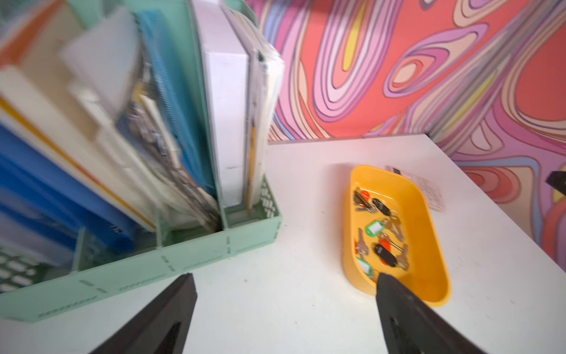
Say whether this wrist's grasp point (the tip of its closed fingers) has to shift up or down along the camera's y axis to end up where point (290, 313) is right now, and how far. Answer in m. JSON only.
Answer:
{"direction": "down", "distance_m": 0.147}

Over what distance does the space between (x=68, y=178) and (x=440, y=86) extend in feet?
2.732

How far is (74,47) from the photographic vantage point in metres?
0.139

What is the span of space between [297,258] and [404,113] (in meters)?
0.562

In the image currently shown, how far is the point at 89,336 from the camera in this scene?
0.804 ft

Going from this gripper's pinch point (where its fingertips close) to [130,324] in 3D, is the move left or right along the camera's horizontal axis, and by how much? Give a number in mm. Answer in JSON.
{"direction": "left", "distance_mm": 50}

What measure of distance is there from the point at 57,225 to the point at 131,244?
91 millimetres

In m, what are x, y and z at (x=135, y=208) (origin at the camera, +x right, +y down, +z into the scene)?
(-0.190, 0.041, 0.254)

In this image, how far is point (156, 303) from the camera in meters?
0.073

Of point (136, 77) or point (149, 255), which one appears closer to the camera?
point (136, 77)

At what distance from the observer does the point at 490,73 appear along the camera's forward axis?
583mm

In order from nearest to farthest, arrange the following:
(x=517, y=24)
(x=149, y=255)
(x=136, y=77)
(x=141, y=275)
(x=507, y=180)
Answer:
(x=136, y=77), (x=149, y=255), (x=141, y=275), (x=517, y=24), (x=507, y=180)

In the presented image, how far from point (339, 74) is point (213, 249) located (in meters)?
0.447

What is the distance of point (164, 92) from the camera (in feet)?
0.627

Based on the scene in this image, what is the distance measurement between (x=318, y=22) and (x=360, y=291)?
0.473 meters

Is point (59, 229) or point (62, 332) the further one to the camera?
point (62, 332)

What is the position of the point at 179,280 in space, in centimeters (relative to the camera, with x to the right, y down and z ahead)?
(-4.5, 4.3, 8.6)

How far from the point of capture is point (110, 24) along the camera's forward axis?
185 mm

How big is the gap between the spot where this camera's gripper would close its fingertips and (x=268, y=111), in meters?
0.166

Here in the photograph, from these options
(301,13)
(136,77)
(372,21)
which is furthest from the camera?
(372,21)

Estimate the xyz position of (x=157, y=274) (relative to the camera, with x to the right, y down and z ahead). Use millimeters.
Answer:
(-176, 131, 275)

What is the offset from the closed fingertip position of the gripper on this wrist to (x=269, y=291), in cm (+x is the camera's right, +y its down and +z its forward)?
(-2.1, 12.3, 21.7)

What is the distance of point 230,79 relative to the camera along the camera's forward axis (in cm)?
19.6

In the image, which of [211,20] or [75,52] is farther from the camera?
[211,20]

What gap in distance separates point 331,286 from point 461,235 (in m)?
0.356

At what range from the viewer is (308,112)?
1.733 ft

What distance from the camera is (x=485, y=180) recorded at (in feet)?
2.067
